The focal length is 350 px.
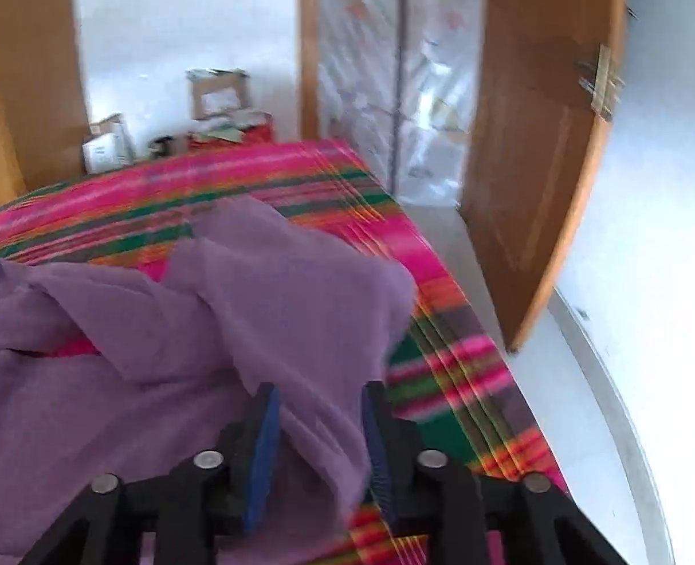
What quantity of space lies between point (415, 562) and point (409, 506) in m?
0.105

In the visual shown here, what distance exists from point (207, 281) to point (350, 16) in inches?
64.25

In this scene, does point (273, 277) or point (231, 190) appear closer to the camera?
point (273, 277)

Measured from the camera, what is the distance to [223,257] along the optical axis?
212mm

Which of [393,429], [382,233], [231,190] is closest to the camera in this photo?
[393,429]

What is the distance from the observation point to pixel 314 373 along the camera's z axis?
0.507 ft

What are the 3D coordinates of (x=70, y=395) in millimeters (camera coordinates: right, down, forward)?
(-179, 72, 167)

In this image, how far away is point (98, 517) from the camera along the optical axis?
45mm

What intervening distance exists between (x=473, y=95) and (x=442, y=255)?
0.874 metres

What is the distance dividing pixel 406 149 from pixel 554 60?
103.6cm

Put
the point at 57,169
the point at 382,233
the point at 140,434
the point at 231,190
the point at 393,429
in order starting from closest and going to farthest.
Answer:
the point at 393,429 < the point at 140,434 < the point at 382,233 < the point at 231,190 < the point at 57,169

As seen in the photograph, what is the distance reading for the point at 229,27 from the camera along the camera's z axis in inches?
41.06

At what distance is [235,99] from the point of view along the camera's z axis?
3.707 feet

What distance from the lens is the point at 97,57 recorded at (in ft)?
3.238

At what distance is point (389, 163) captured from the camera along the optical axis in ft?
5.822

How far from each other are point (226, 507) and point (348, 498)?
0.078 m

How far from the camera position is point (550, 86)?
2.660ft

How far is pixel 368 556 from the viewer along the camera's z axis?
128 millimetres

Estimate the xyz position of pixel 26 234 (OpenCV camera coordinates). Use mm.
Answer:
(-454, -77, 342)

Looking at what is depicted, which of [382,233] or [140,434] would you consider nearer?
[140,434]

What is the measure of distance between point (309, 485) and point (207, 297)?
115 millimetres

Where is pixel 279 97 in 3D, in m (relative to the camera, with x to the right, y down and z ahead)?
(-0.261, -0.749, 1.257)

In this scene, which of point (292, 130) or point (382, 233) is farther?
point (292, 130)
